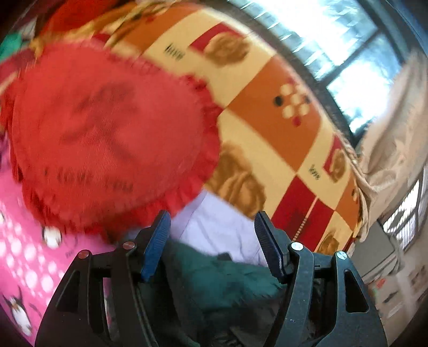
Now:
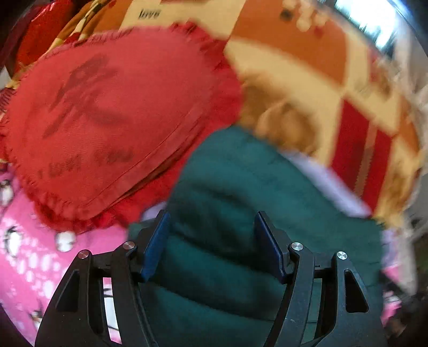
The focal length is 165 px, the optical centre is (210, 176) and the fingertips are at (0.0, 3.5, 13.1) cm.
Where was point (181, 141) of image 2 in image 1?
[167, 187]
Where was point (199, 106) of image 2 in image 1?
[187, 163]
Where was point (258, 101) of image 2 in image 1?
[227, 169]
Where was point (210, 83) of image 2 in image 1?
[199, 144]
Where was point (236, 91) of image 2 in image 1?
[216, 156]
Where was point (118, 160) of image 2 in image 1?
[121, 189]
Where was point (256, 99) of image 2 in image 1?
[226, 167]
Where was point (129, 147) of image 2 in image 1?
[131, 181]
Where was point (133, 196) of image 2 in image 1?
[121, 218]
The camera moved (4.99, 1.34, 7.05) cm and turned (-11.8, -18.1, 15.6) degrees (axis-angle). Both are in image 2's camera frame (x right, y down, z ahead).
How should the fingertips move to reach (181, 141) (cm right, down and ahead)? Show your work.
Same point in image 1: (167, 187)
Lens distortion: small
Without the rotation = (167, 187) rotated by (11.8, 18.1, -15.6) degrees = (219, 157)
Disparity in x = 219 - 181 = 38 px
Pixels from centre = 219 - 210 = 9 px
Depth = (focal length × move right - pixels from centre × move ahead) / disparity = (165 × 4.99 - 9 × 7.05) / 38 = (823.35 - 63.45) / 38 = 759.9 / 38 = 20.0 cm
Right of the camera ≈ -3.7 cm
Down from the camera ≈ -4.3 cm
From the fingertips = (right, down, depth) - fingertips = (-3.7, -4.3, 20.0) - (0.0, 3.5, 13.1) = (-3.7, -7.8, 6.9) cm
Between the fingers? no
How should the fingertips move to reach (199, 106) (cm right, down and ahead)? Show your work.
Same point in image 1: (187, 163)
Lens distortion: small
Without the rotation = (187, 163) rotated by (11.8, 18.1, -15.6) degrees = (232, 128)
Disparity in x = 232 - 199 = 33 px
Pixels from centre = 232 - 210 = 22 px
Depth = (focal length × move right - pixels from centre × move ahead) / disparity = (165 × 4.99 - 22 × 7.05) / 33 = (823.35 - 155.1) / 33 = 668.25 / 33 = 20.2 cm
Right of the camera ≈ -1.4 cm
Down from the camera ≈ -9.2 cm
From the fingertips = (right, down, depth) - fingertips = (-1.4, -9.2, 20.2) - (0.0, 3.5, 13.1) = (-1.4, -12.7, 7.1) cm
Between the fingers? no
